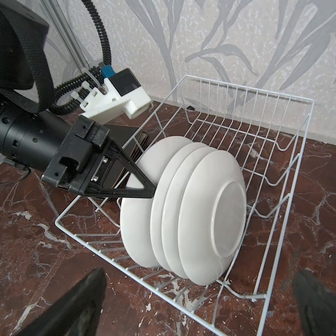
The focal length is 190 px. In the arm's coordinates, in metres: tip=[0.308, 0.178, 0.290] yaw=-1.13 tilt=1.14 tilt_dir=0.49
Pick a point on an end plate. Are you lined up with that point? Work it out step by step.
End plate: pixel (135, 232)
Spot straight below the gripper: (211, 312)
Offset right in the image ≈ -0.090 m
Offset up in the image ≈ 0.074 m
Image right, in the arm's axes = (cos(yaw), sin(yaw)) = (cos(-1.13), sin(-1.13)) = (0.427, -0.904)
Image up, in the arm's axes = (-sin(yaw), cos(yaw)) = (0.904, 0.427)
Move = offset right * image right + offset up * image up = -0.090 * (0.427, -0.904) + 0.074 * (0.904, 0.427) = (0.028, 0.113) m
Target = tip + move = (0.308, 0.178) + (0.028, 0.113) = (0.336, 0.291) m
Length of the move = sqrt(0.028^2 + 0.113^2) = 0.116 m
Lined up (within 0.02 m)? 0.116 >= 0.02, so no
